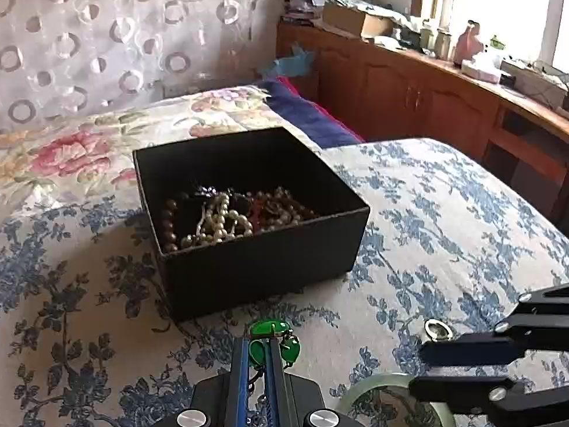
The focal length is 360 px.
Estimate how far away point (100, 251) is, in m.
0.256
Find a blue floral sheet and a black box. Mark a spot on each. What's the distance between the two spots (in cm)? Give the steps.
Blue floral sheet: pixel (32, 335), depth: about 19.7 cm
Black box: pixel (274, 262), depth: about 20.5 cm
Offset across the image: about 16.4 cm
Depth offset = 20.5 - 19.7 = 0.8 cm
Total distance = sqrt(offset across the image^2 + depth offset^2) = sqrt(16.4^2 + 0.8^2) = 16.4 cm
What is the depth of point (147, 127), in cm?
111.6
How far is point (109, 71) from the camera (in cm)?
168.5
